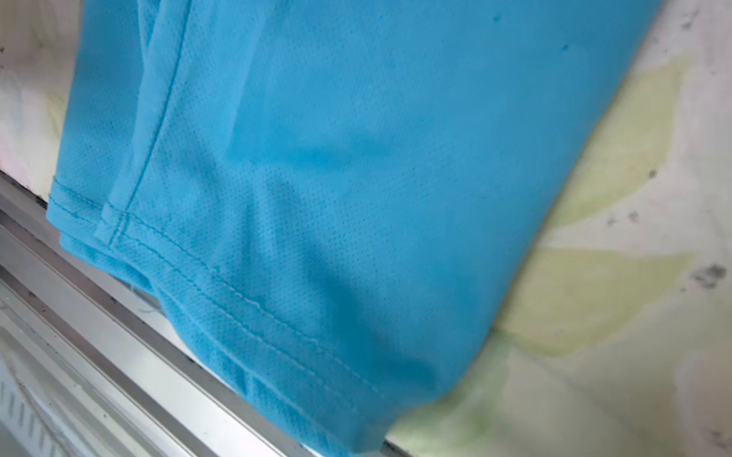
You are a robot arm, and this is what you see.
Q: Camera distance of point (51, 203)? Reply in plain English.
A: The depth at point (51, 203) is 18.8 centimeters.
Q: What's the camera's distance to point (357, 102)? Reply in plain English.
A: By my estimate, point (357, 102) is 12.7 centimeters from the camera.
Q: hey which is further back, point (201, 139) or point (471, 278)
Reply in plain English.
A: Depth comparison of point (201, 139) and point (471, 278): the farther is point (201, 139).
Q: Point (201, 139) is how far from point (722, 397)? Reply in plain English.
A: The distance separating point (722, 397) and point (201, 139) is roughly 16.0 centimeters.
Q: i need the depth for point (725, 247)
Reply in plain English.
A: The distance from the camera to point (725, 247) is 10.6 centimeters.
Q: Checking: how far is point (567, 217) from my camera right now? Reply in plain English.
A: The z-distance from the camera to point (567, 217) is 11.9 centimeters.
